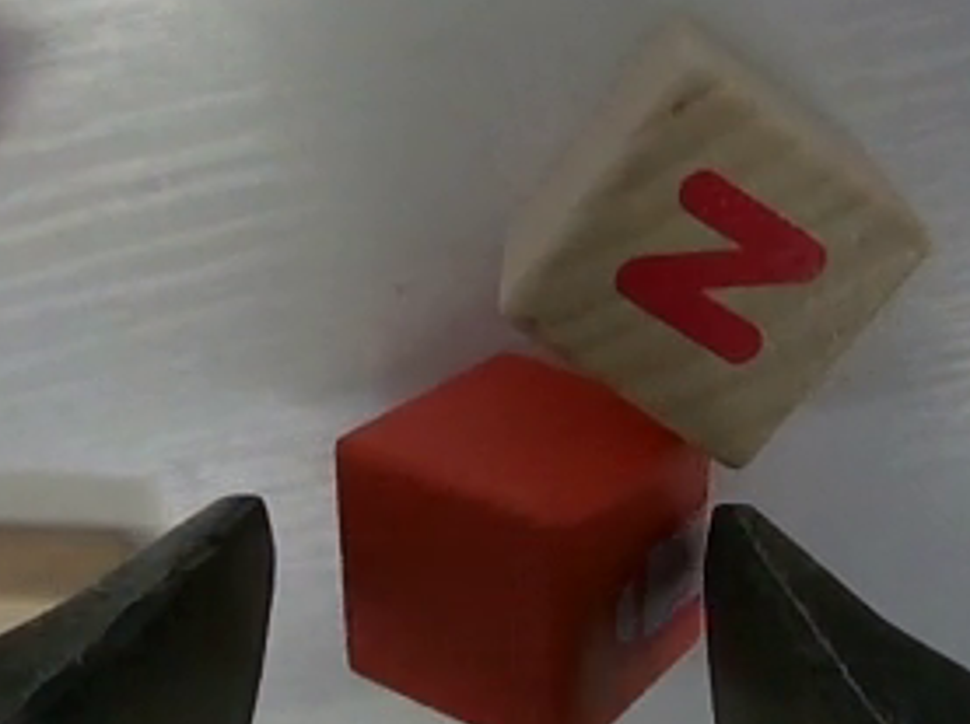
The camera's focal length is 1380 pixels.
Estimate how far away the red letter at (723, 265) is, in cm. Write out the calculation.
Physical size ~ 1.4 cm
Opposite edges: (677, 330), (765, 208)
Size in pixels = sqrt((765 - 677)**2 + (330 - 208)**2) = 150 px
Depth = focal length * physical size / size in pixels = 1380 * 1.4 / 150 = 12.9 cm
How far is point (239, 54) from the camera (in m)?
0.150
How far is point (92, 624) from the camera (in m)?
0.105
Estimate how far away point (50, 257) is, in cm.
15.9
